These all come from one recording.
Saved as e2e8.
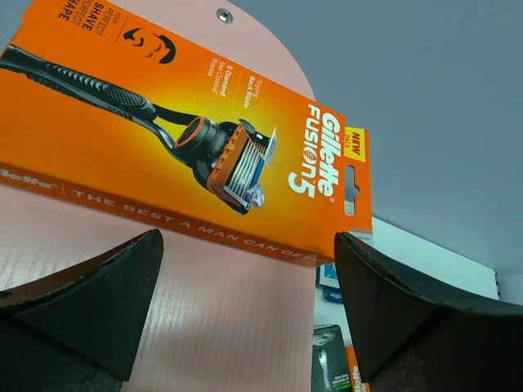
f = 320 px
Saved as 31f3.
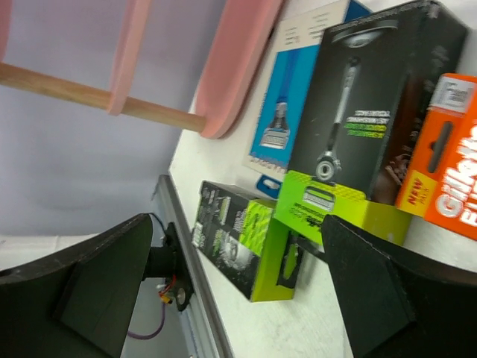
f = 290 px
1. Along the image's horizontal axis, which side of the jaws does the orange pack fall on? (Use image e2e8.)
left
